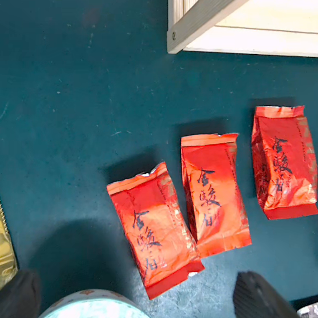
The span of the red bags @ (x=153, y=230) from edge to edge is 48 millimetres.
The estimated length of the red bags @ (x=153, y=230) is 93 millimetres.
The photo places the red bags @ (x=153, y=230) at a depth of 231 millimetres.
